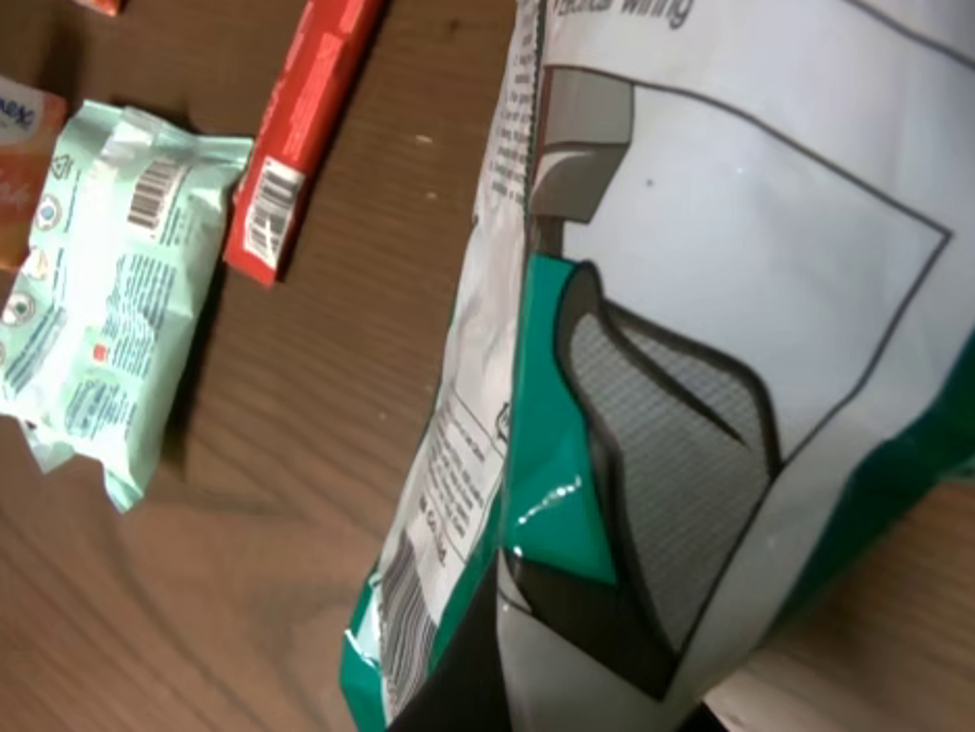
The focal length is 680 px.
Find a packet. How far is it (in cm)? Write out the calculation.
Pixel: (94, 329)
Edge pixels: (53, 466), (156, 119)
Size in the image = sqrt((156 - 53)**2 + (466 - 119)**2) = 362 px
Actual size ~ 13.1 cm
Depth = focal length * actual size / size in the image = 680 * 13.1 / 362 = 24.6 cm
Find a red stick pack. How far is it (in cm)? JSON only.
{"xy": [260, 250], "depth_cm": 22.5}
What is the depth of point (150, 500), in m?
0.254
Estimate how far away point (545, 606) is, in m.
0.064
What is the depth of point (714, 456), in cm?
6.2
